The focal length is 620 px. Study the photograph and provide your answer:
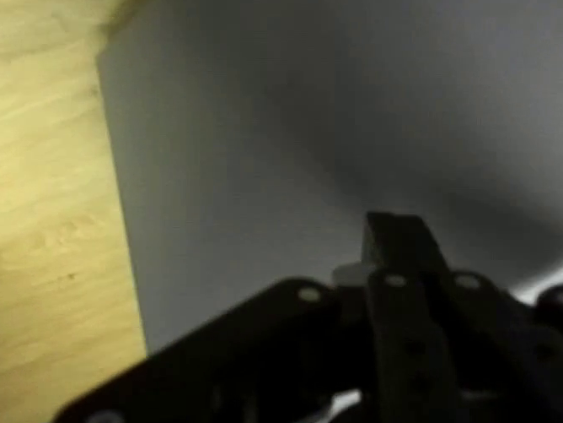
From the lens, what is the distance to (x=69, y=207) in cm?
54.4

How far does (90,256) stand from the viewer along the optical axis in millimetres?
601

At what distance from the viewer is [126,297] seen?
67.2 cm

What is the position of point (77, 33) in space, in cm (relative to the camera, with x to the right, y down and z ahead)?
(-14.2, -12.3, 42.4)

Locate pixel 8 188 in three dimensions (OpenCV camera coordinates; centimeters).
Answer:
(-22.6, -1.9, 50.7)

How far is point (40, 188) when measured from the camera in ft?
1.700

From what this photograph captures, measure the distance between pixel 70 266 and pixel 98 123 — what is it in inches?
7.15

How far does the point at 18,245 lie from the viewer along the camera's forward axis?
22.03 inches

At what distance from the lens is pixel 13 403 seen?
2.475 feet

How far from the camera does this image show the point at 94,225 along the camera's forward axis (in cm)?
57.3

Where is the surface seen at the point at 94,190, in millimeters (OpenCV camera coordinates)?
(-164, -18, 538)

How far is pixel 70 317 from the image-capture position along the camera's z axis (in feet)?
2.184

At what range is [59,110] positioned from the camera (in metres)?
0.466

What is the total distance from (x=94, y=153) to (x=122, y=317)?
0.254 meters
